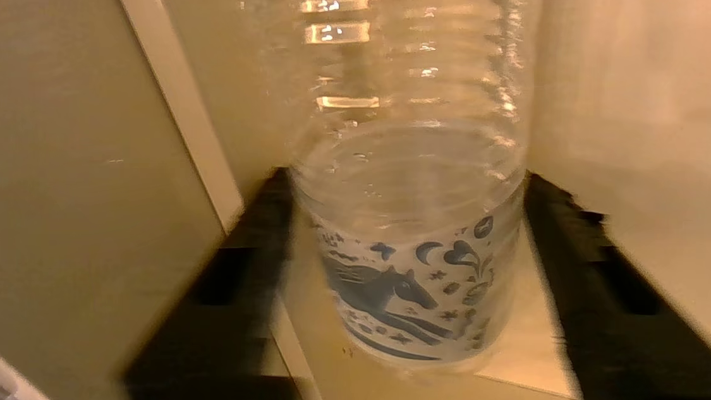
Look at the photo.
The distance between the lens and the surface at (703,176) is 13 centimetres.
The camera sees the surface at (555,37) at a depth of 12 centimetres.
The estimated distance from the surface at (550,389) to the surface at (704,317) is 8 centimetres.
